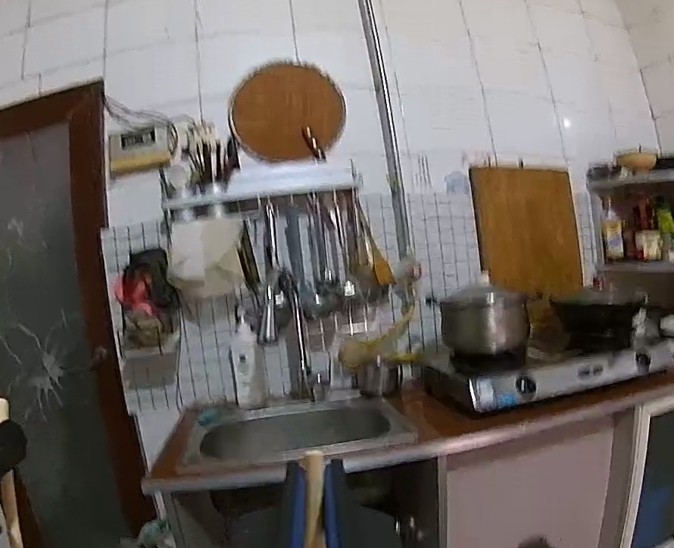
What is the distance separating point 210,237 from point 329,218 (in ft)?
1.195

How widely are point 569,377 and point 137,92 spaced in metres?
1.533

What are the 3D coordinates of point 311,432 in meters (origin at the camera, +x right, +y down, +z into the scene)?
(-0.059, 0.372, 1.057)

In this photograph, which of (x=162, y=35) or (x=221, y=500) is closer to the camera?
(x=221, y=500)

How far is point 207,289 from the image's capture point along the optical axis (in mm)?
1267

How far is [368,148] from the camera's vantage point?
4.900ft

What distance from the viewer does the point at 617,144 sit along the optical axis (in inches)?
66.41

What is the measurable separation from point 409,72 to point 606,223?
923mm

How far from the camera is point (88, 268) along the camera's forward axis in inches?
52.82

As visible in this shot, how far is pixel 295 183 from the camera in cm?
138.2

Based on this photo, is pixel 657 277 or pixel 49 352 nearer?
pixel 49 352

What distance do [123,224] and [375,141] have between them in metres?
0.847

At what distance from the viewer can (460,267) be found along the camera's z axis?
1.527 meters

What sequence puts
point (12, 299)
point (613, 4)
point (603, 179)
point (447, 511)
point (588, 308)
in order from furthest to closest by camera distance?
point (613, 4), point (603, 179), point (12, 299), point (588, 308), point (447, 511)

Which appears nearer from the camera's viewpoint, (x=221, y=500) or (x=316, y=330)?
(x=221, y=500)

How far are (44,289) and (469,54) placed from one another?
1705 mm

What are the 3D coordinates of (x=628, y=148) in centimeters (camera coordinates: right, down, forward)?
(126.0, -59.7, 170.0)

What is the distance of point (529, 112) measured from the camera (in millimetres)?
1609

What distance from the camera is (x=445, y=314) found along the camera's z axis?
1.211 m

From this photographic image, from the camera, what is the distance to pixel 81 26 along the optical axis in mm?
1345

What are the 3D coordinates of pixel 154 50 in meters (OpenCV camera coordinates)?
(-0.600, -0.792, 1.391)

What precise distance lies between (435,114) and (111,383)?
4.598 ft

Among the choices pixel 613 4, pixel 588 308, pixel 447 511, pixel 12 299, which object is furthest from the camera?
pixel 613 4
